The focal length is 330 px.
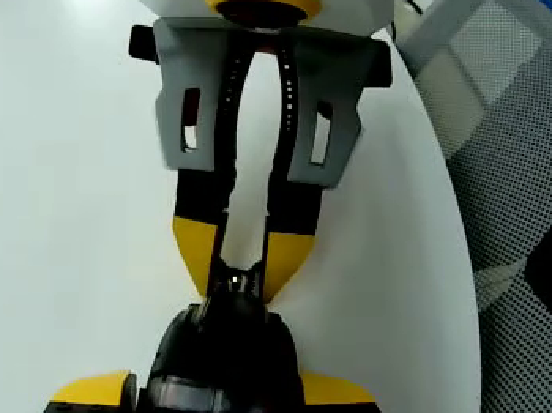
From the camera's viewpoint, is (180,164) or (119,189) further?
(119,189)

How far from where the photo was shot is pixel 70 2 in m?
0.380

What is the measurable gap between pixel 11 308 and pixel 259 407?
6.83 inches

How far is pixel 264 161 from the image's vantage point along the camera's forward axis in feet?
0.753

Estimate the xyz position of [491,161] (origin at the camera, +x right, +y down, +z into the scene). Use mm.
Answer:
(199, -43, 258)

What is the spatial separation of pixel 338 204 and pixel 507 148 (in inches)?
6.93

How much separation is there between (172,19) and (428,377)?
21.8 centimetres

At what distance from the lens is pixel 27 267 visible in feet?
0.540

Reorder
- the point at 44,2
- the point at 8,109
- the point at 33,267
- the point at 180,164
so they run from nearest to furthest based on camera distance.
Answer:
the point at 180,164 < the point at 33,267 < the point at 8,109 < the point at 44,2

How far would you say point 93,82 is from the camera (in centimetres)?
26.4

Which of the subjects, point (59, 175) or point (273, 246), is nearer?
point (273, 246)

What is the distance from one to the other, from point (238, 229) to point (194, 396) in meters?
0.134

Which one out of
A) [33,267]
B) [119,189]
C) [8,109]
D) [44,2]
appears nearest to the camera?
[33,267]

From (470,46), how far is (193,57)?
1.030 ft

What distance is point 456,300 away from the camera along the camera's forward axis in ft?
0.627

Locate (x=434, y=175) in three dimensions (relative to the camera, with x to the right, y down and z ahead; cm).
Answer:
(12.8, -2.5, 24.6)

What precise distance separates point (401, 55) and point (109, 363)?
0.414 meters

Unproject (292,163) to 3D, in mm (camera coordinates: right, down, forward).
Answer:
(7, -18, 135)

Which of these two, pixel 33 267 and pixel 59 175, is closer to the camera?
pixel 33 267

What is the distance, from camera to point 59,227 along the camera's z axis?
18.3 centimetres

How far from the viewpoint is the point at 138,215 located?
0.196 metres

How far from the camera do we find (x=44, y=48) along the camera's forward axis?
11.87 inches

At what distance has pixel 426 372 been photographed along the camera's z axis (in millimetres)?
164
